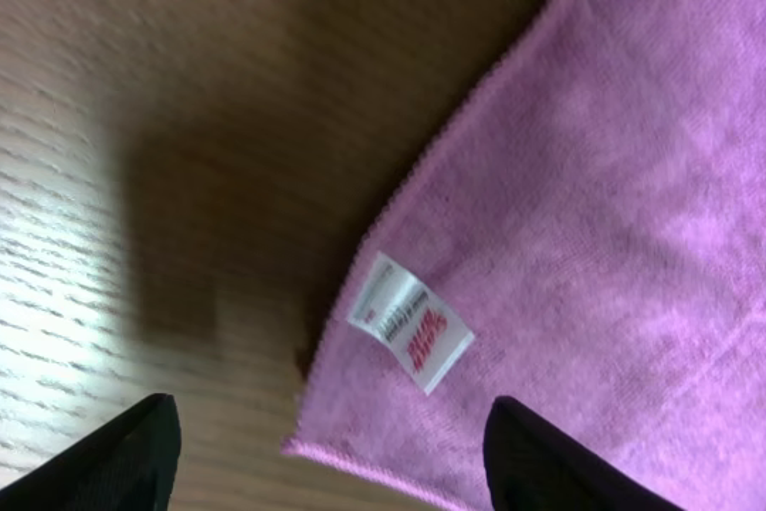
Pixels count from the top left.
The cloth @ (578, 217) has a depth from the camera of 138 millimeters.
The gripper's remaining advance to be level with the small white tag is 38 millimeters.
The vertical component of the cloth @ (578, 217)'s offset from the gripper axis, in the wrist image, is 22 millimeters up.
